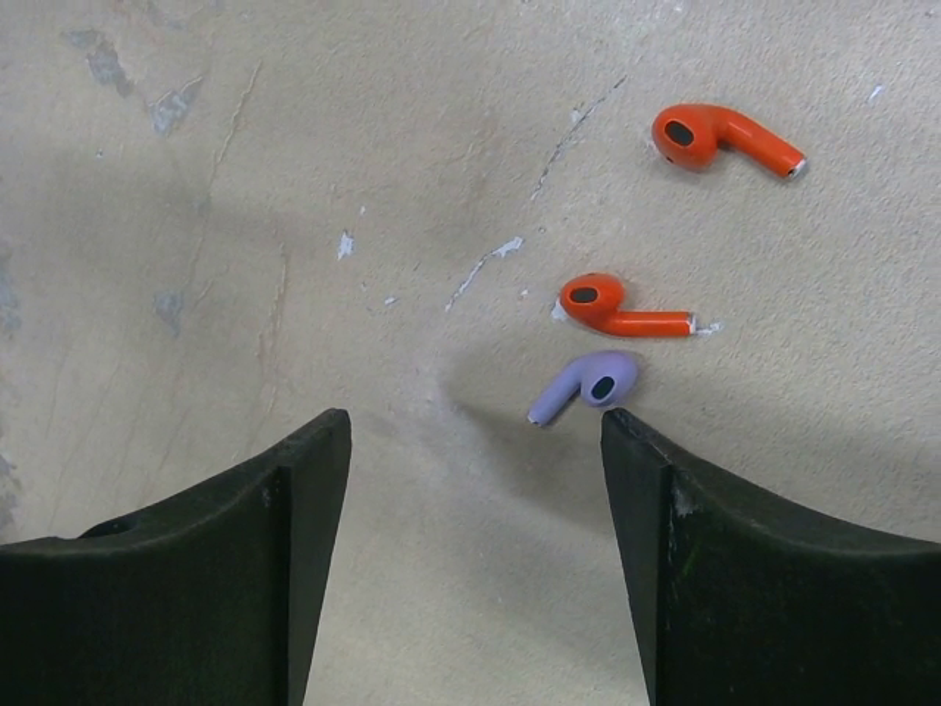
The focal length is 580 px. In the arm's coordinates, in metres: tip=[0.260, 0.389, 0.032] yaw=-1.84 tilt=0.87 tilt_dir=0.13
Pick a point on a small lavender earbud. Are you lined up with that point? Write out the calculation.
Small lavender earbud: at (606, 374)
Going straight down, the gripper lands at: (502, 409)
Gap right in the image ~ 0.030 m
Gap up in the image ~ 0.011 m
Image right, in the arm's axes = (cos(yaw), sin(yaw)) = (cos(-1.84), sin(-1.84)) = (-0.266, -0.964)
Image up, in the arm's axes = (-sin(yaw), cos(yaw)) = (0.964, -0.266)
Move = gap right * image right + gap up * image up = 0.030 * (-0.266, -0.964) + 0.011 * (0.964, -0.266) = (0.003, -0.032) m
Target = tip + move = (0.260, 0.389) + (0.003, -0.032) = (0.263, 0.357) m
Length of the move = sqrt(0.003**2 + (-0.032)**2) = 0.032 m
Lined up (within 0.02 m)? 0.032 >= 0.02, so no
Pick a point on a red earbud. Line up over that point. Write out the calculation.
Red earbud: at (691, 131)
Going straight down, the gripper lands at: (502, 409)
Gap right in the image ~ 0.051 m
Gap up in the image ~ 0.066 m
Image right, in the arm's axes = (cos(yaw), sin(yaw)) = (cos(-1.84), sin(-1.84)) = (-0.266, -0.964)
Image up, in the arm's axes = (-sin(yaw), cos(yaw)) = (0.964, -0.266)
Move = gap right * image right + gap up * image up = 0.051 * (-0.266, -0.964) + 0.066 * (0.964, -0.266) = (0.050, -0.067) m
Target = tip + move = (0.260, 0.389) + (0.050, -0.067) = (0.310, 0.322) m
Length of the move = sqrt(0.050**2 + (-0.067)**2) = 0.084 m
Already lined up (within 0.02 m)? 0.084 >= 0.02, so no
